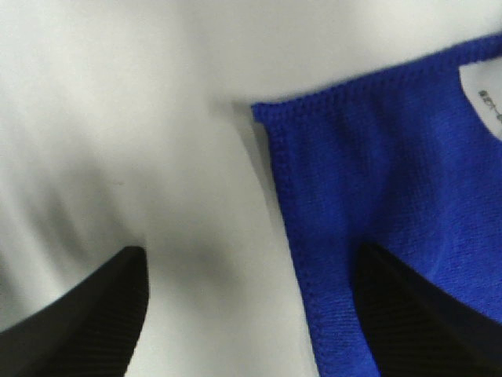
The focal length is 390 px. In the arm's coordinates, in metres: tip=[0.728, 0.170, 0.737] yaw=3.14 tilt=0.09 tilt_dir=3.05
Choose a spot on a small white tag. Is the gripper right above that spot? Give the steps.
Small white tag: pixel (480, 78)
Where the gripper would land: (247, 264)
Error right in the image ≈ 0.065 m
Error up in the image ≈ 0.059 m
Image right, in the arm's axes = (cos(yaw), sin(yaw)) = (cos(3.14), sin(3.14)) = (-1.000, 0.002)
Image up, in the arm's axes = (-sin(yaw), cos(yaw)) = (-0.002, -1.000)
Move = error right × image right + error up × image up = 0.065 × (-1.000, 0.002) + 0.059 × (-0.002, -1.000) = (-0.065, -0.059) m
Goal = tip + move = (0.728, 0.170) + (-0.065, -0.059) = (0.663, 0.111) m
Distance to move = √((-0.065)² + (-0.059)²) = 0.088 m
Lined up (within 0.02 m)? 0.088 ≥ 0.02, so no
